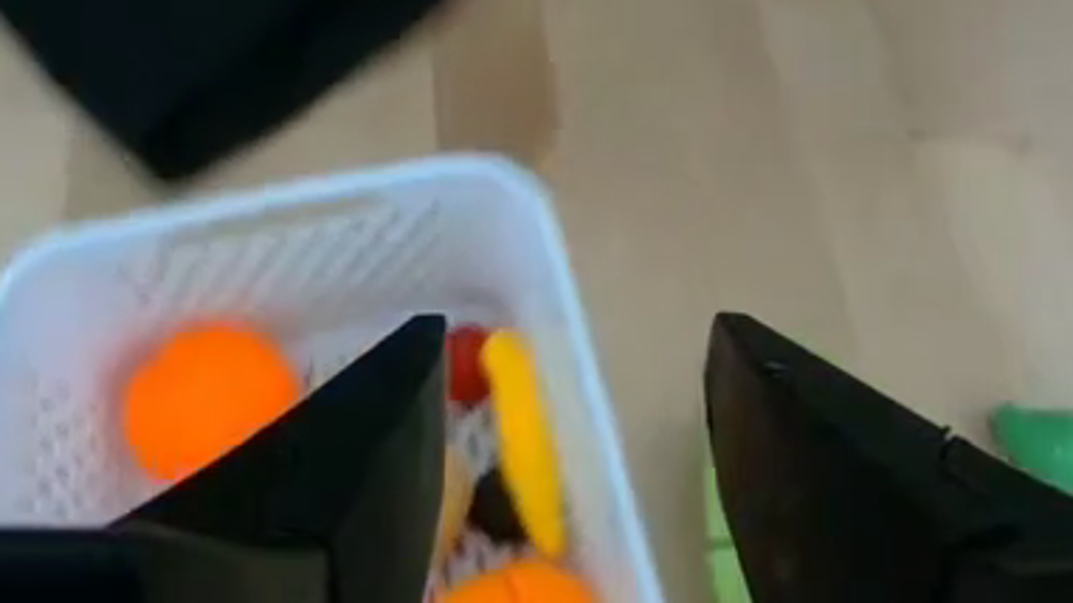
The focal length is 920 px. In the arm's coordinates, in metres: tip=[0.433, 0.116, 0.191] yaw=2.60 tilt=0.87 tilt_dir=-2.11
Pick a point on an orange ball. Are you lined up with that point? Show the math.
Orange ball: at (212, 387)
Spot straight below the gripper: (541, 554)
Gap right in the picture ~ -0.094 m
Gap up in the picture ~ 0.046 m
Picture right, in the arm's axes = (cos(yaw), sin(yaw)) = (cos(2.60), sin(2.60)) = (-0.857, 0.516)
Picture up, in the arm's axes = (-sin(yaw), cos(yaw)) = (-0.516, -0.857)
Move = gap right * picture right + gap up * picture up = -0.094 * (-0.857, 0.516) + 0.046 * (-0.516, -0.857) = (0.057, -0.088) m
Target = tip + move = (0.433, 0.116) + (0.057, -0.088) = (0.490, 0.028) m
Distance to move = sqrt(0.057**2 + (-0.088)**2) = 0.105 m
Lined up (within 0.02 m)? 0.105 >= 0.02, so no
